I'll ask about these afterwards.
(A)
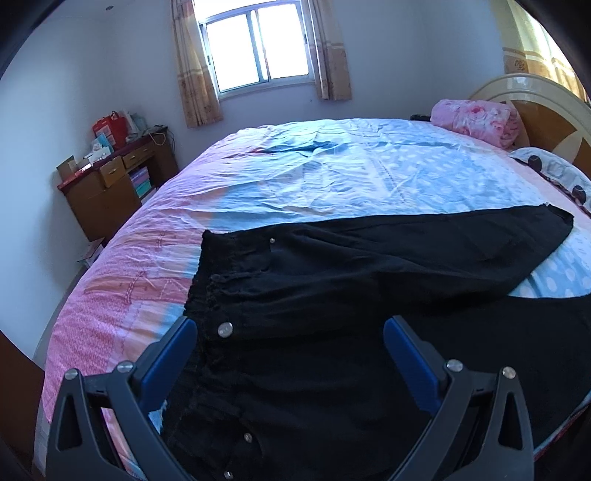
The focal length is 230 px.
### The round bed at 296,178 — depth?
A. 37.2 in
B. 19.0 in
B. 19.0 in

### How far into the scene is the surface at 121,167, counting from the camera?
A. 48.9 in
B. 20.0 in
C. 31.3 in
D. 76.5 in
A. 48.9 in

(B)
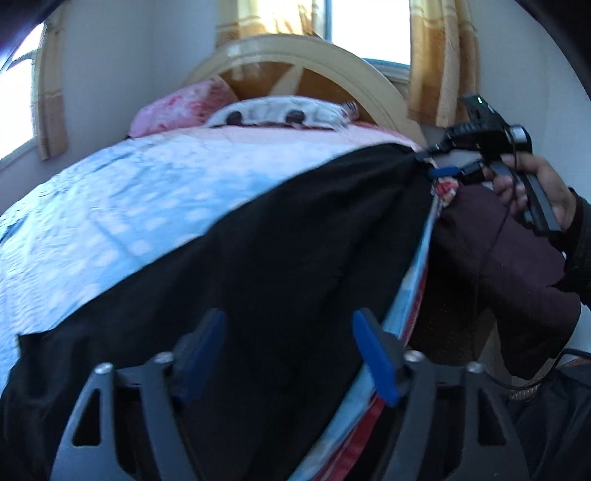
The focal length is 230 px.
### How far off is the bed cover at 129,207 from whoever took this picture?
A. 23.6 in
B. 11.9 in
B. 11.9 in

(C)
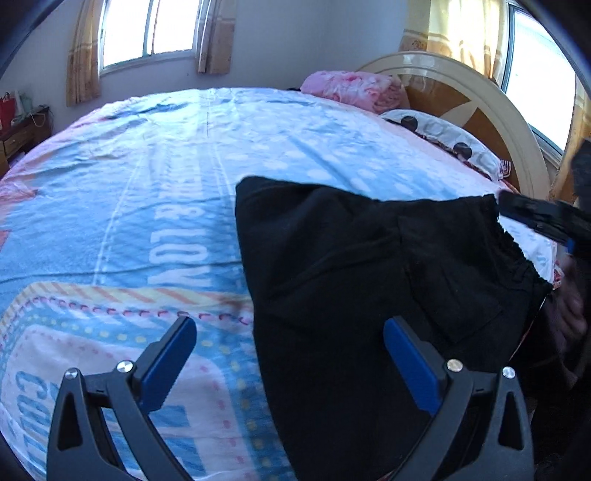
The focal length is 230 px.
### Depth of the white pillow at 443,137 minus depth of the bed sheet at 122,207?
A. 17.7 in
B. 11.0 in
A. 17.7 in

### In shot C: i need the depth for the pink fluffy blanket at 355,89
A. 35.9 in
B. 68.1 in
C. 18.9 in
A. 35.9 in

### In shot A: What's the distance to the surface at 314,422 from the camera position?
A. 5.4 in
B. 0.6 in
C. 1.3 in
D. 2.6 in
A. 5.4 in

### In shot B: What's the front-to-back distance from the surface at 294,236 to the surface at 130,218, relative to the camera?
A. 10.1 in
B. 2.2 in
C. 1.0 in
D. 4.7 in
B. 2.2 in

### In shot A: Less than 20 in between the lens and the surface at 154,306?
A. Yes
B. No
A. Yes

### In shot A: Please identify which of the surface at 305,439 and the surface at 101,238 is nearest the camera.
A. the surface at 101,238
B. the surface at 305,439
B. the surface at 305,439

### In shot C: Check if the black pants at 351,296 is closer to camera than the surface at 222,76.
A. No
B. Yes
B. Yes

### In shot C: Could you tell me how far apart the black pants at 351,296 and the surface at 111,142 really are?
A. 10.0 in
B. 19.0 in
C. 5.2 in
B. 19.0 in

